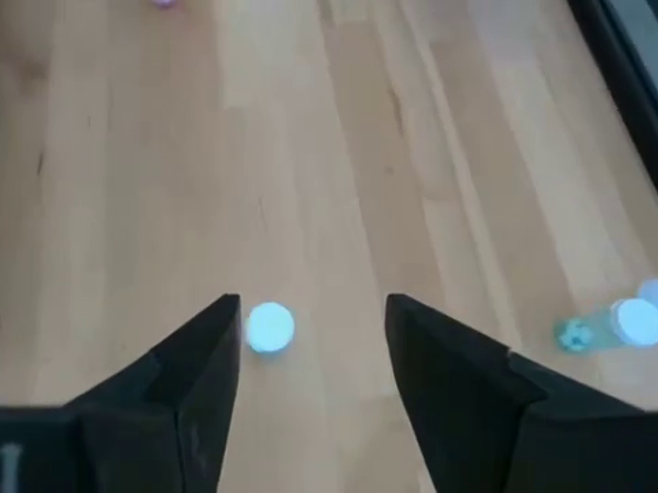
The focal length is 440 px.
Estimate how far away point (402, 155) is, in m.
0.356
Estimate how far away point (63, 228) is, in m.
0.322
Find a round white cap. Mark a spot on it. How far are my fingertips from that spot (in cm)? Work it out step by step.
Where the fingertips would meet: at (312, 318), depth ≈ 10.9 cm
Round white cap: at (638, 319), depth ≈ 25.1 cm
Ahead = object depth − fingertip depth = 25.1 − 10.9 = 14.2 cm
Right of the fingertips ≈ 20.1 cm
Down from the fingertips ≈ 2.6 cm
Distance = √(ahead² + right² + down²) = √(14.2² + 20.1² + 2.6²) = 24.7 cm
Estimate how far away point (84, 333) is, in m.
0.296
